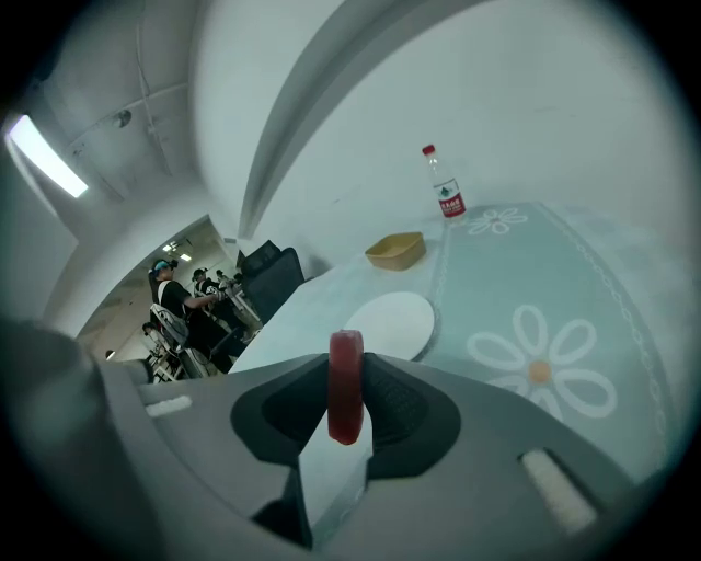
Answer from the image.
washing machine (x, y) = washing machine not found
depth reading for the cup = not in frame
plate position in the image = [386, 325]
direct distance the spot at pixel [336, 277]–the spot at pixel [431, 327] = 402 mm
